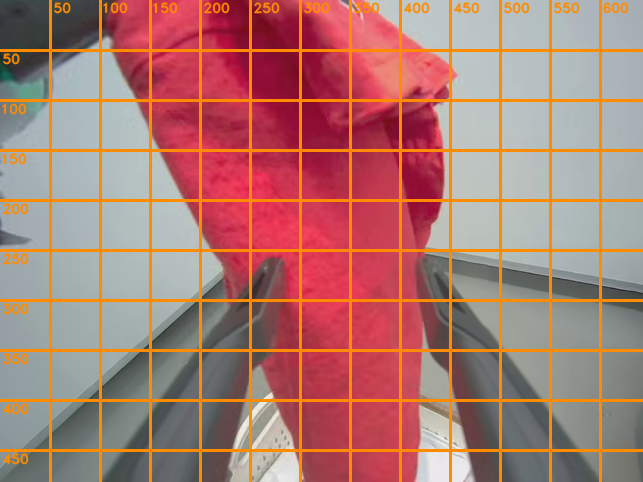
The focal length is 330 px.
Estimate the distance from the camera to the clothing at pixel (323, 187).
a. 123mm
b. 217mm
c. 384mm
a.
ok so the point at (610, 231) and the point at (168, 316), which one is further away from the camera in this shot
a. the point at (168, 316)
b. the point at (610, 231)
a.
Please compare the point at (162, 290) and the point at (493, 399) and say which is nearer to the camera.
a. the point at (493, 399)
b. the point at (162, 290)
a.
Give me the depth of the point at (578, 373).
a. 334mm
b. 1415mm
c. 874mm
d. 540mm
d.
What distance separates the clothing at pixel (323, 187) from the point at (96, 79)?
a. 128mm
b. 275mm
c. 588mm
c.
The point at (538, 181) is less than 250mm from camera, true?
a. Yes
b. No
b.
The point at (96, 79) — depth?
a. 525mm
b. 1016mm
a.
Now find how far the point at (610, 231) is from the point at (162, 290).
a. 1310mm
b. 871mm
b.
